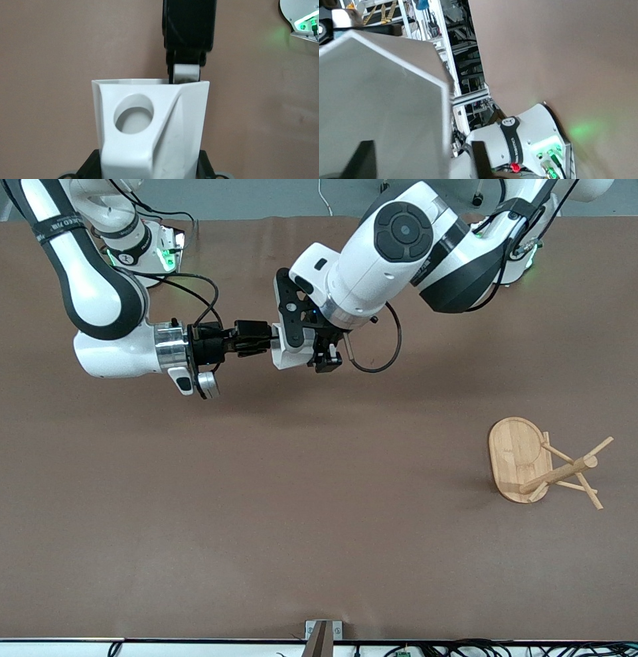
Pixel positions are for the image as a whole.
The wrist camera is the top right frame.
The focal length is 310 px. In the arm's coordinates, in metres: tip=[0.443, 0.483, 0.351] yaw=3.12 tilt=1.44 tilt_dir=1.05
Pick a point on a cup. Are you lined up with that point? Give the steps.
Cup: pixel (352, 107)
Spot straight below the gripper: (421, 155)
Gap right in the picture ≈ -0.035 m
Gap up in the picture ≈ 0.003 m
Picture right, in the arm's axes = (cos(yaw), sin(yaw)) = (cos(3.12), sin(3.12)) = (-1.000, 0.022)
Picture up, in the arm's axes = (-sin(yaw), cos(yaw)) = (-0.022, -1.000)
Move = gap right × picture right + gap up × picture up = -0.035 × (-1.000, 0.022) + 0.003 × (-0.022, -1.000) = (0.035, -0.004) m
Target = tip + move = (0.443, 0.483) + (0.035, -0.004) = (0.478, 0.479) m
Distance to move = √(0.035² + (-0.004)²) = 0.035 m
Lined up (within 0.02 m)? 0.035 ≥ 0.02, so no
